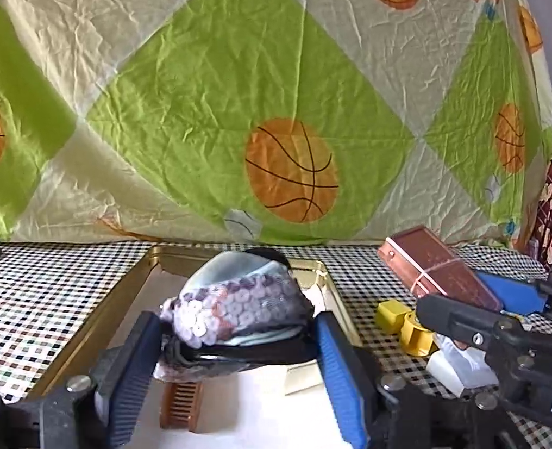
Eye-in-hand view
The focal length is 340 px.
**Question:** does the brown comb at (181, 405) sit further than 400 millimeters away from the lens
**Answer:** no

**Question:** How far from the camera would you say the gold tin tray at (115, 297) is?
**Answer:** 256 millimeters

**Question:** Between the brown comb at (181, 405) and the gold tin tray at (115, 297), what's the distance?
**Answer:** 121 millimeters

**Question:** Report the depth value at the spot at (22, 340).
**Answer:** 223 millimeters

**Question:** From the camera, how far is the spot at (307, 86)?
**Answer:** 469 millimeters

